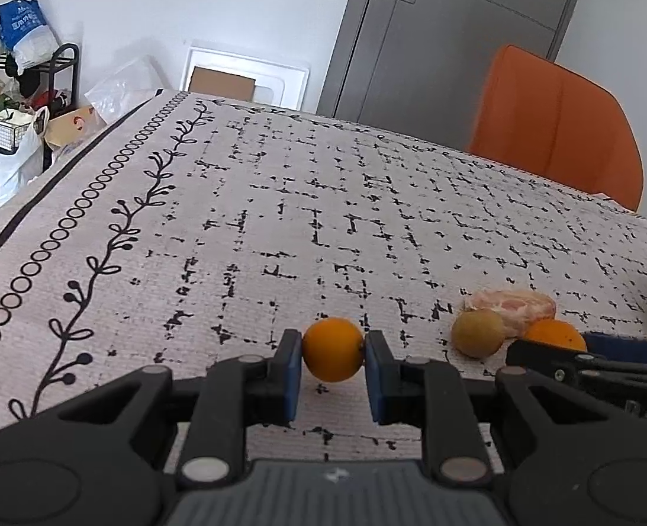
For this image, determine the depth of the spot at pixel (234, 105). Measure in cm. -> 42.8 cm, roughly.
nearer the camera? the small orange at (332, 349) or the spot at pixel (171, 347) -> The closer one is the small orange at (332, 349).
How far off is the spot at pixel (464, 138) from whoever took this picture, in cm? -> Approximately 171.0 cm.
Of the spot at pixel (576, 38) and the spot at pixel (586, 141), which is a longer way from the camera? -> I'd go with the spot at pixel (576, 38).
Estimate the distance between the camera and the spot at pixel (332, 150). Measure in cm. -> About 38.7 cm from the camera.
Estimate the distance between the camera and the spot at pixel (122, 3). Measure in cm. -> Looks like 132.9 cm.
Please compute the straight-line distance between the spot at pixel (576, 38) and the small orange at (332, 349). Measure in cm. -> About 181.4 cm.
